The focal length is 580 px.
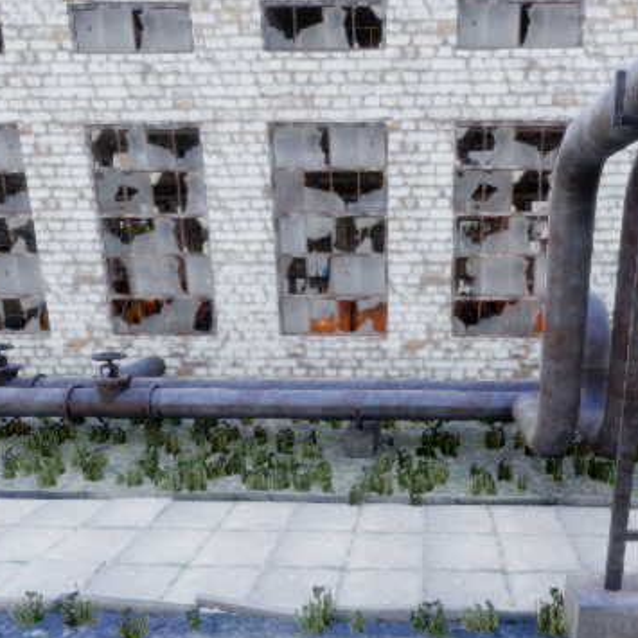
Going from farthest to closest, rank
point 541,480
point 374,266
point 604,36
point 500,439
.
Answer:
point 374,266 → point 604,36 → point 500,439 → point 541,480

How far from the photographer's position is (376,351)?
596 inches

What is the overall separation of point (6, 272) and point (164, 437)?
2028 centimetres

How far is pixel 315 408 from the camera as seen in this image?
36.0 ft

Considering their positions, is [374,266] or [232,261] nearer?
[232,261]

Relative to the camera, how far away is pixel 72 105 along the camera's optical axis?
52.6ft

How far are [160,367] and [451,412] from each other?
28.1 ft

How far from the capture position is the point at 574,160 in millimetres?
6822

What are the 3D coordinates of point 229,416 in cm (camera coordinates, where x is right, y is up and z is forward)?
(-167, -195, 1138)

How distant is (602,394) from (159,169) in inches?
472

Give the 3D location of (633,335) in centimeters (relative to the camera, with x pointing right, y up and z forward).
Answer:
(272, -13, 465)

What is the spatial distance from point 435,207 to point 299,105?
13.1 feet

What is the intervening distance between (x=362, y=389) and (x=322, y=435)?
155cm

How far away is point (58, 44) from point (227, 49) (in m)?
4.00

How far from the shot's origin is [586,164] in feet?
22.1

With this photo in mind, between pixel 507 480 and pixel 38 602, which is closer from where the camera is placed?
pixel 38 602

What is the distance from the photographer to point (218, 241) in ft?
51.4

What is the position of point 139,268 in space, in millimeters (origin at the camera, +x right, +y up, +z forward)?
(-20549, 5121, 74551)

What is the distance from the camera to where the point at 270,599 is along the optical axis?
626 cm

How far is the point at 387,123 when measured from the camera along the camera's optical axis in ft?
47.9

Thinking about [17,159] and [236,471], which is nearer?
[236,471]

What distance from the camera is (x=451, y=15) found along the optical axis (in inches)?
556

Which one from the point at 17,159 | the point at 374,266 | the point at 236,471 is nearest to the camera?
the point at 236,471
